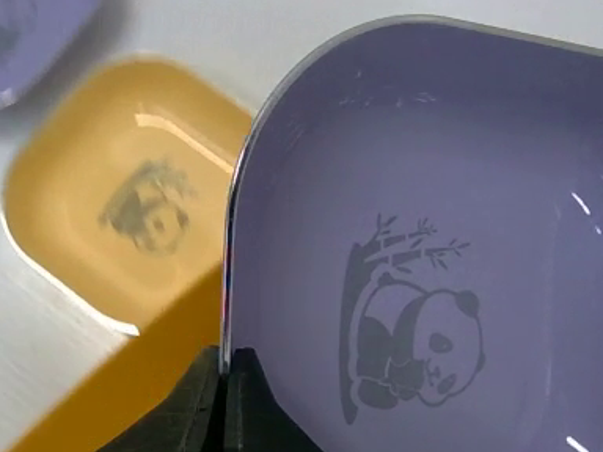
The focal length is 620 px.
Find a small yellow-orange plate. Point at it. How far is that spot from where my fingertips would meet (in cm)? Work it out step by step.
Where the fingertips would meet: pixel (228, 360), depth ≈ 14.9 cm
Small yellow-orange plate: pixel (118, 187), depth ≈ 37.5 cm
Forward = object depth - fingertip depth = 37.5 - 14.9 = 22.6 cm
Right of the fingertips ≈ -7.6 cm
Down from the fingertips ≈ -7.6 cm
Total distance = √(forward² + right² + down²) = √(22.6² + (-7.6)² + (-7.6)²) = 25.0 cm
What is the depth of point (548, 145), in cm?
18.3
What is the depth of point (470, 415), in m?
0.180
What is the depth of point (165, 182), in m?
0.376
